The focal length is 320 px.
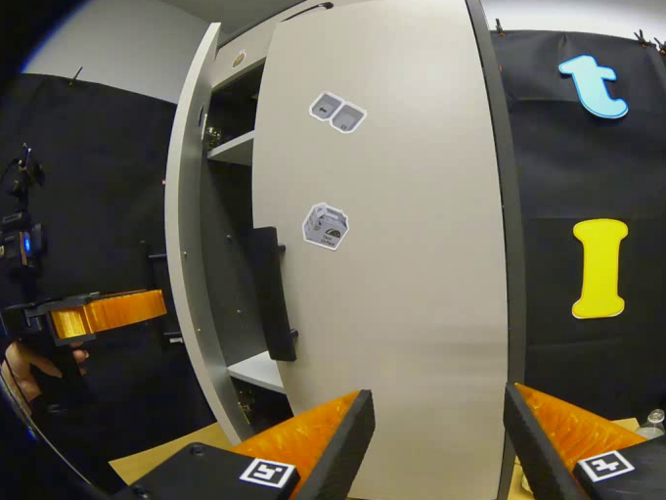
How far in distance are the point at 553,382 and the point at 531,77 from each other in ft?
3.406

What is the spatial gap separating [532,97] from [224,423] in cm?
114.8

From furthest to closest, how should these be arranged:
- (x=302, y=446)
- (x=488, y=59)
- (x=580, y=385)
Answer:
(x=580, y=385), (x=488, y=59), (x=302, y=446)

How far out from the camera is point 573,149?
59.2 centimetres

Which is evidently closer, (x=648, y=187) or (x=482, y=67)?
(x=482, y=67)

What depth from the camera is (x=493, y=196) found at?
230mm

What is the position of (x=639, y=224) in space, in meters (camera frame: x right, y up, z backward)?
(0.761, 0.081, -0.503)

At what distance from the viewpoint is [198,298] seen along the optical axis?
51.5 centimetres

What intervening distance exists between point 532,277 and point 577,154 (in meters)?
0.405

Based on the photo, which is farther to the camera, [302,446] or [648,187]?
[648,187]

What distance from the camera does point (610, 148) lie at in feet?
1.734

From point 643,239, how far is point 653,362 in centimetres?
43.4

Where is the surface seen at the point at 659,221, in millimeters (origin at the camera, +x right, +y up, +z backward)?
(817, 92, -462)

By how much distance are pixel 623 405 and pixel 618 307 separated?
401 mm

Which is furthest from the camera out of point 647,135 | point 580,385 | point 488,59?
point 580,385

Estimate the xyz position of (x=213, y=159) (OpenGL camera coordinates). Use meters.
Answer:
(-0.247, 0.193, -0.563)

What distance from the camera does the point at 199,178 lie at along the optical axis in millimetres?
535

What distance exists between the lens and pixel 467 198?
0.241 m

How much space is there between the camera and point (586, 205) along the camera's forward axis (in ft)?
1.931

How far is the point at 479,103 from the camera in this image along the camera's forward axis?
0.745 feet

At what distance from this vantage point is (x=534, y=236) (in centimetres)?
67.4

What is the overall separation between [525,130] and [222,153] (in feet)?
2.442
